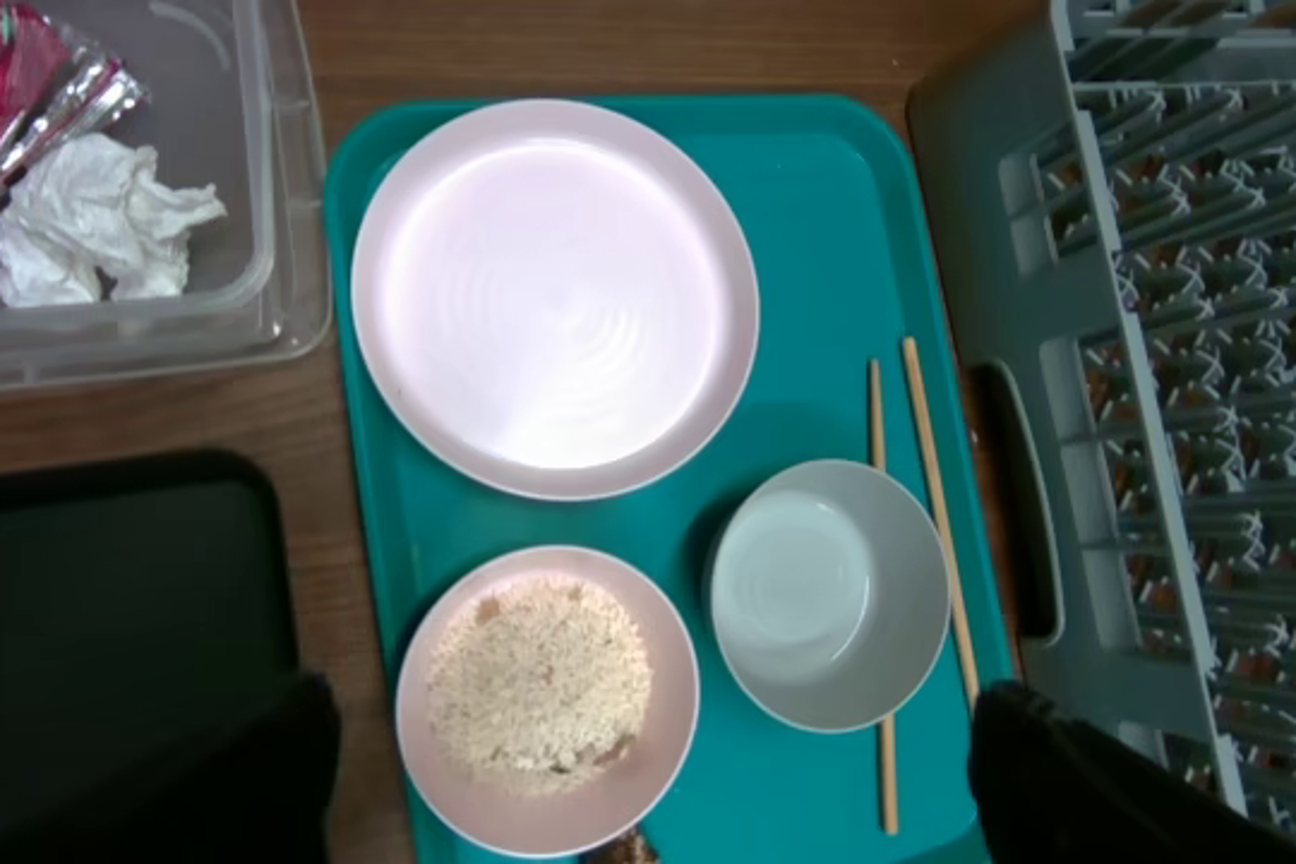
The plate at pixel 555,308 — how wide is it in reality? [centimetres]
roughly 18.5cm

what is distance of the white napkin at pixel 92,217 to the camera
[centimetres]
roughly 27.4cm

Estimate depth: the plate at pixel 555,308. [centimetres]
roughly 36.9cm

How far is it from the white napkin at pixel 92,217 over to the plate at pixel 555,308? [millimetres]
roughly 180mm

